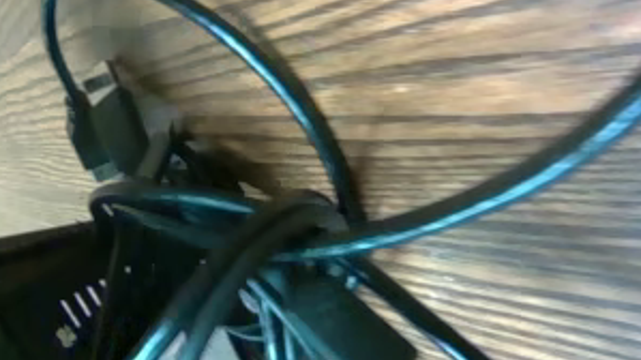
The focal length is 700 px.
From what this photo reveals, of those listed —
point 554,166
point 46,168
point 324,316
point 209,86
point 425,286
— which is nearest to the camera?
point 554,166

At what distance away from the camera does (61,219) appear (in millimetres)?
395

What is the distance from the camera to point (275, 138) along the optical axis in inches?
7.18

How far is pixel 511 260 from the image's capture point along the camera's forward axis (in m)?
0.147

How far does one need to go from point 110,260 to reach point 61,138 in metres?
0.133

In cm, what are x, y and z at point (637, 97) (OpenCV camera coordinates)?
(4.3, -1.1, 11.0)

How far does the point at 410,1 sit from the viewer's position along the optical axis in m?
0.129

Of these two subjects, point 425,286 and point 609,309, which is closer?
point 609,309

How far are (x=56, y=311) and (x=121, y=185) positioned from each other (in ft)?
0.132

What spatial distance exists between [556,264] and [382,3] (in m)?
0.058

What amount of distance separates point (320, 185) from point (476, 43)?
0.065m

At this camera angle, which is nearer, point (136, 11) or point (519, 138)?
point (519, 138)

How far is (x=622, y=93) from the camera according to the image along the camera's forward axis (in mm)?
112

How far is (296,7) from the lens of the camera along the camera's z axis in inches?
5.88

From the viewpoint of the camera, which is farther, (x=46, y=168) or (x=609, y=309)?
(x=46, y=168)

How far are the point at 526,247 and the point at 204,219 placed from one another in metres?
0.073

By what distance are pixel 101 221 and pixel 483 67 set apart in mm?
125

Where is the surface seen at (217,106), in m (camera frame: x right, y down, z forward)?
(-0.029, -0.021, 0.194)

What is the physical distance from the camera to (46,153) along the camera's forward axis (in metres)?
0.341

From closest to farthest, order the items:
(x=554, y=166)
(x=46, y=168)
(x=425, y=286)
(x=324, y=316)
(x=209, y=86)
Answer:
(x=554, y=166) → (x=324, y=316) → (x=425, y=286) → (x=209, y=86) → (x=46, y=168)

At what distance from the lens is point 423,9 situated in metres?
0.128

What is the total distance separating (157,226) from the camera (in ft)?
0.606

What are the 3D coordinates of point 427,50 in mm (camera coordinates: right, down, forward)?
(18, -23, 132)
